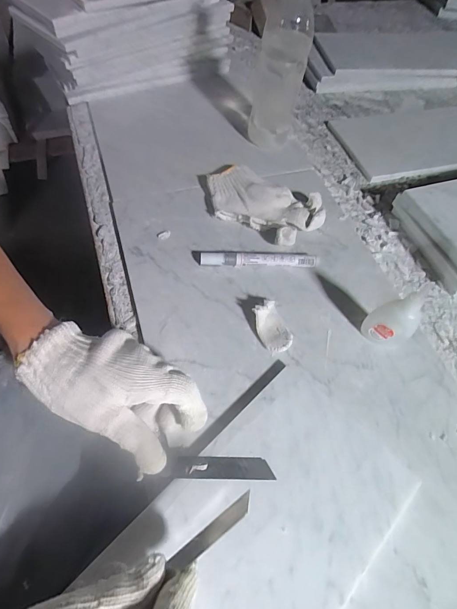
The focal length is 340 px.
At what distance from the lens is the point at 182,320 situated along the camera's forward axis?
1.235 feet

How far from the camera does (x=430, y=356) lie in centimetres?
38.9

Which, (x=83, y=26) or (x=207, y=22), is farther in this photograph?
(x=207, y=22)

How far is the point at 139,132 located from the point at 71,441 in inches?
18.60

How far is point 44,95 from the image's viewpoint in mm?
1514

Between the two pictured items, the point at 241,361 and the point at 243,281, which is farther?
the point at 243,281

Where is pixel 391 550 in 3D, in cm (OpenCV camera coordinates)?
(13.4, 20.4, 28.0)

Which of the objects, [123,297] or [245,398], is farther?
[123,297]

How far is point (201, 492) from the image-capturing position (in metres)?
0.28

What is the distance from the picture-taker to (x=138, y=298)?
1.280ft

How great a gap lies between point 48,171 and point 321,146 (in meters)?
1.36

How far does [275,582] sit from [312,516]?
5.5 centimetres

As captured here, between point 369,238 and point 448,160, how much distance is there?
287 mm

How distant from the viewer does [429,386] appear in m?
0.36

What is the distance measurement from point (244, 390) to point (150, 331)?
0.12 m

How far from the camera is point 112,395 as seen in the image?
251mm

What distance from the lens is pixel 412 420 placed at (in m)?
0.34

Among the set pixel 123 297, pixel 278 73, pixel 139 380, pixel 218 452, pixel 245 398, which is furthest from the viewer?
pixel 278 73

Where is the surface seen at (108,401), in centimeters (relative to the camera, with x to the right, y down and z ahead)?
(-9.0, 7.4, 25.1)

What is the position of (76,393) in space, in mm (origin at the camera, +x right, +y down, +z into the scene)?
(-112, 66, 244)

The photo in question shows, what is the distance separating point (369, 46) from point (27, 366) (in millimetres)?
991

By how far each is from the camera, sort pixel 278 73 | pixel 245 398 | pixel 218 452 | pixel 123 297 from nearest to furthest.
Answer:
pixel 218 452 < pixel 245 398 < pixel 123 297 < pixel 278 73

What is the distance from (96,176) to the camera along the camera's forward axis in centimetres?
51.2
